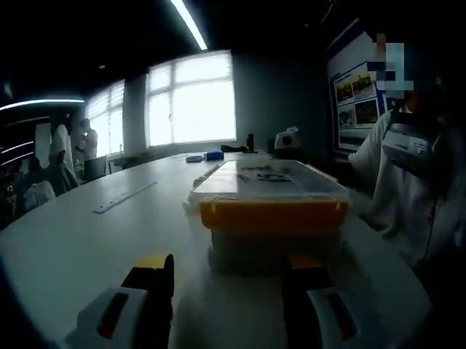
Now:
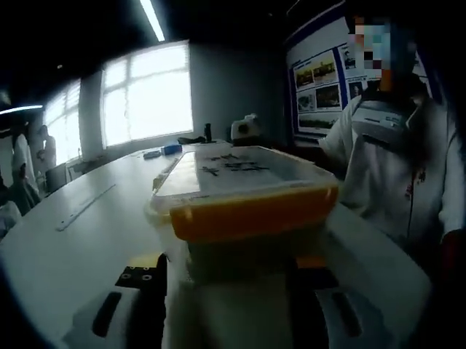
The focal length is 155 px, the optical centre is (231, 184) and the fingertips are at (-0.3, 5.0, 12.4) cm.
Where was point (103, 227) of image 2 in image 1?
[141, 218]
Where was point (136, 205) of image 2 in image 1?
[176, 201]
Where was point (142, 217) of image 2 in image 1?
[180, 212]
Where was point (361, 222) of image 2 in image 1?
[376, 237]
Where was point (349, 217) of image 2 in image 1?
[364, 231]
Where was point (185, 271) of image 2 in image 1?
[209, 259]
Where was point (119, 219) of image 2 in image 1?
[158, 211]
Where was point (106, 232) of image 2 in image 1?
[144, 221]
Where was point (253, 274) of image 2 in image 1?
[268, 270]
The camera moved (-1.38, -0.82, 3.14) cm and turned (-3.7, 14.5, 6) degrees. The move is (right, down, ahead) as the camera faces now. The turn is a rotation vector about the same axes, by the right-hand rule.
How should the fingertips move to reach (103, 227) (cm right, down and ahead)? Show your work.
In image 1: (141, 218)
Lens distortion: too large to triangulate
Depth ≈ 20.0 cm
Right of the camera ≈ -23.0 cm
Down from the camera ≈ 7.9 cm
Offset = (right, down, depth) - fingertips = (-23.0, 7.9, 20.0) - (-0.3, 5.0, 12.4) = (-22.7, 2.9, 7.6) cm
Between the fingers? no
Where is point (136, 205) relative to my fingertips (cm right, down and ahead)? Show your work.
In image 1: (176, 201)
Lens distortion: too large to triangulate
Depth ≈ 28.3 cm
Right of the camera ≈ -20.1 cm
Down from the camera ≈ 4.5 cm
Offset = (right, down, depth) - fingertips = (-20.1, 4.5, 28.3) - (-0.3, 5.0, 12.4) = (-19.8, -0.5, 15.9) cm
Between the fingers? no
